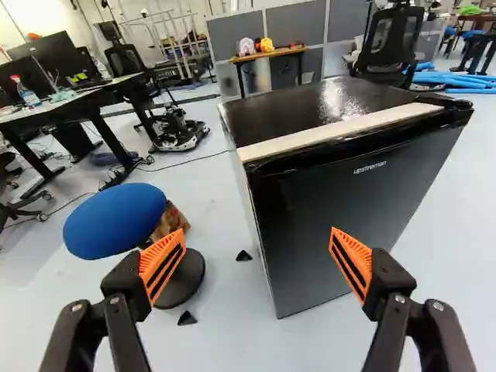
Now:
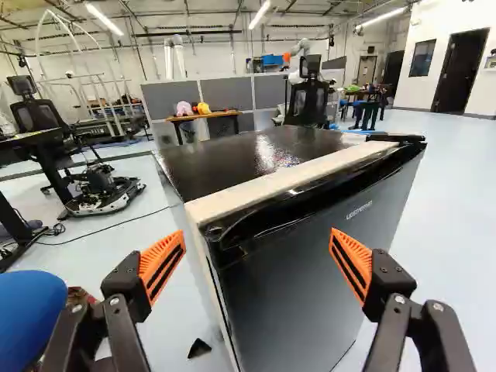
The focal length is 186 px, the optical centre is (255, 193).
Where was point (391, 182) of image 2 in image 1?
[416, 146]
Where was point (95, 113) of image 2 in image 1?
[167, 53]
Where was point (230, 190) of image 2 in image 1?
[267, 142]
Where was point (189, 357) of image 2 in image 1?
[237, 260]
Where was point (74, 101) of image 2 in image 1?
[149, 41]
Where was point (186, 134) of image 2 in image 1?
[247, 76]
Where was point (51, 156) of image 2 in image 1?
[139, 98]
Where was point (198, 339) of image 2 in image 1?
[243, 251]
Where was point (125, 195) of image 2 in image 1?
[194, 137]
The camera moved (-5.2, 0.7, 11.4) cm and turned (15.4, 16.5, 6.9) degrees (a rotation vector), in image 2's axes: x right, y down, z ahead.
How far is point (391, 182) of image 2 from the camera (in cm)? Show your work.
Same point in image 1: (416, 146)
Lens distortion: small
Without the rotation = (416, 146) rotated by (-15.4, -16.5, -6.9) degrees = (333, 188)
Parallax in x = 333 − 391 = -58 px
Pixels from centre = 333 − 255 = 78 px
Depth = (focal length × move right − pixels from centre × move ahead) / parallax = (186 × (-5.2) − 78 × 11.4) / (-58) = (-967.2 − 889.2) / (-58) = -1856.4 / (-58) = 32.0 cm
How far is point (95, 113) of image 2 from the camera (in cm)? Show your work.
Same point in image 1: (167, 53)
Lens distortion: small
Without the rotation = (167, 53) rotated by (-15.4, -16.5, -6.9) degrees = (95, 115)
Parallax in y = 115 − 113 = 2 px, too small to triangulate
Depth ≈ 500.1 cm
